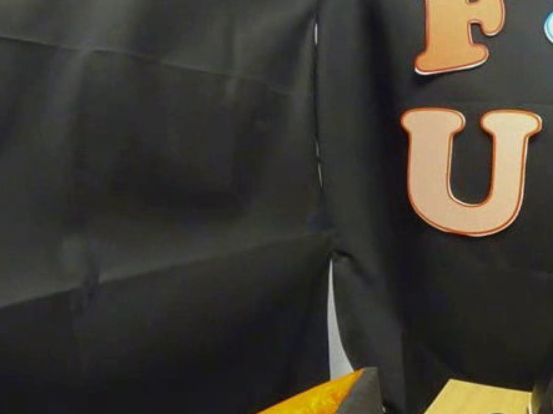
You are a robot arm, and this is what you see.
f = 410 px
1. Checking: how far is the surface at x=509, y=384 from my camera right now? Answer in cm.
Roughly 75.1 cm.
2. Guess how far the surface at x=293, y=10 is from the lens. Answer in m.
0.942 m or so.
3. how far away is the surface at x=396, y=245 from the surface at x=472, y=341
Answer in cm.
Close to 33.7 cm.
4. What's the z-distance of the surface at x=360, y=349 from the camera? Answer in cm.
The surface at x=360, y=349 sits about 105.3 cm away.
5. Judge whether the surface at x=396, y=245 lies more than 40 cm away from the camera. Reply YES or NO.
YES
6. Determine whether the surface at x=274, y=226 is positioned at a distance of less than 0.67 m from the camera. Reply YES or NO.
NO
